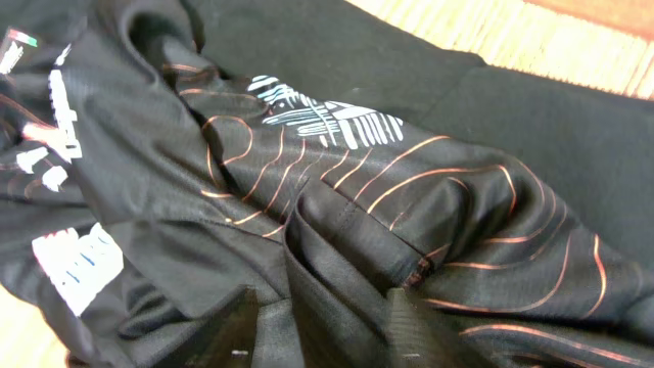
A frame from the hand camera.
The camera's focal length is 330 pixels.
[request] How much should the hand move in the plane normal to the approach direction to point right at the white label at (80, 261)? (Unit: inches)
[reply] Left: 4.5 in, then down: 1.0 in.
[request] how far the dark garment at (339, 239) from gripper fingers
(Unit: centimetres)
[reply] ~2.9 cm.
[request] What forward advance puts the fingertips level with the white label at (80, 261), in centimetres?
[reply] ~5.2 cm.
